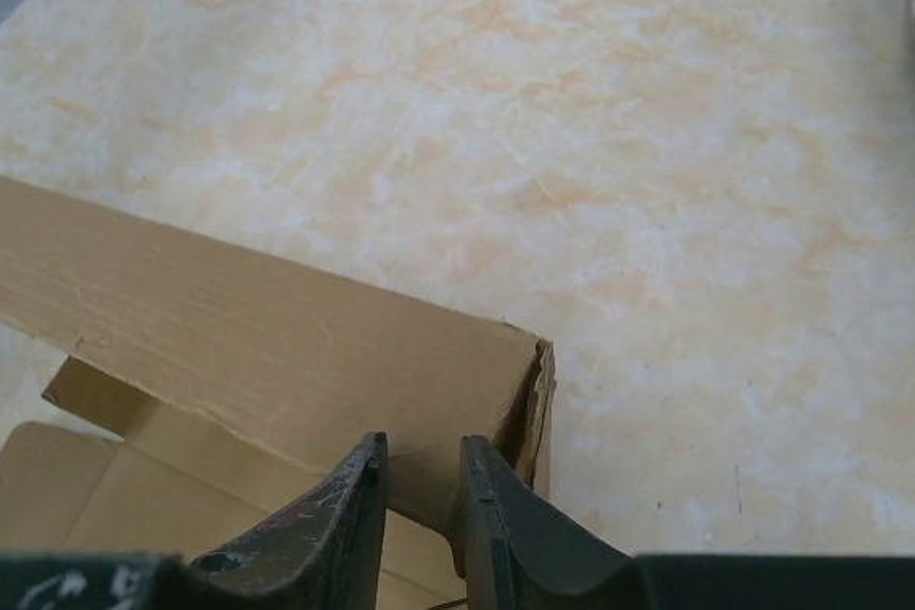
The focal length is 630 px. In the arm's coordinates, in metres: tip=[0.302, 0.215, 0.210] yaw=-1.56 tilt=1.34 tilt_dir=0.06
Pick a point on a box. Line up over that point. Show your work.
Box: pixel (233, 366)
Going straight down, the gripper lands at: (425, 469)
Offset right in the picture ≈ -0.058 m
Offset up in the picture ≈ 0.035 m
Picture right, in the arm's axes = (cos(yaw), sin(yaw)) = (cos(-1.56), sin(-1.56)) = (0.011, -1.000)
Picture up, in the arm's axes = (-sin(yaw), cos(yaw)) = (1.000, 0.011)
Move = offset right * picture right + offset up * picture up = -0.058 * (0.011, -1.000) + 0.035 * (1.000, 0.011) = (0.034, 0.058) m
Goal = tip + move = (0.302, 0.215) + (0.034, 0.058) = (0.336, 0.273) m
Length of the move = sqrt(0.034^2 + 0.058^2) = 0.067 m
Lined up to begin with (within 0.02 m)? 0.067 >= 0.02, so no
